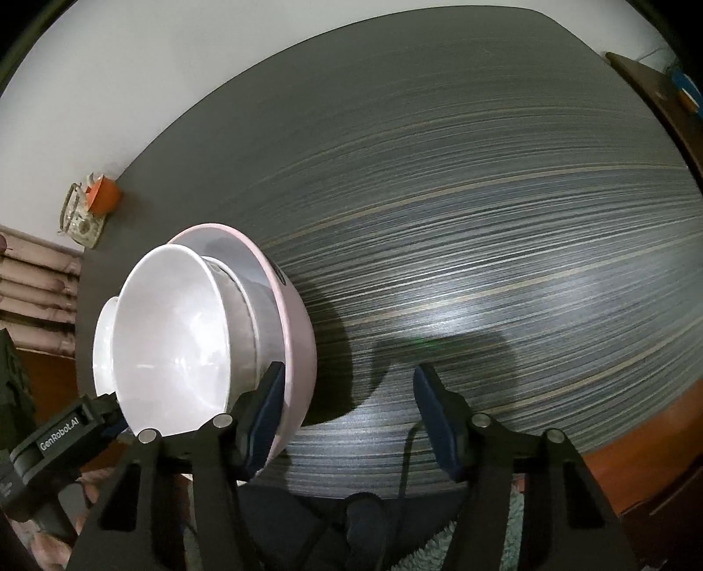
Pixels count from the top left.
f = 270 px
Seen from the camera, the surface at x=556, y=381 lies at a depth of 14 cm.
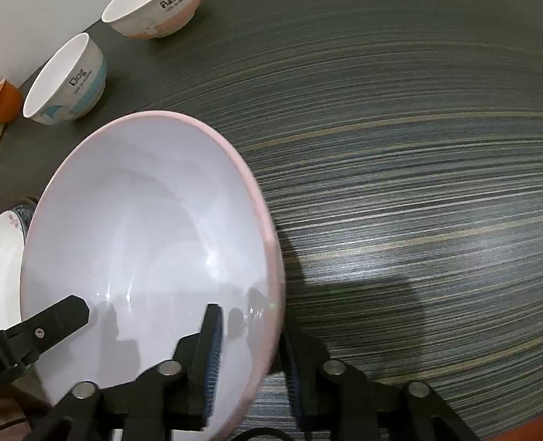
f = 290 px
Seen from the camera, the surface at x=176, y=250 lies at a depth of 15 cm.
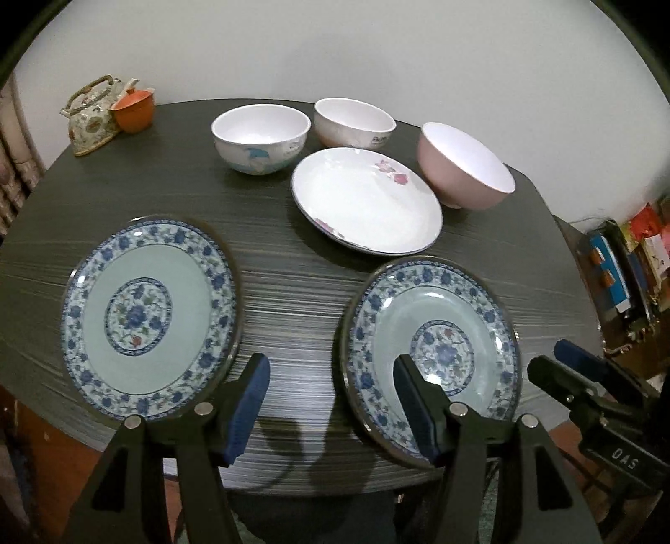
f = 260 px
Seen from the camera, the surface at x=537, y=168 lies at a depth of 49 cm.
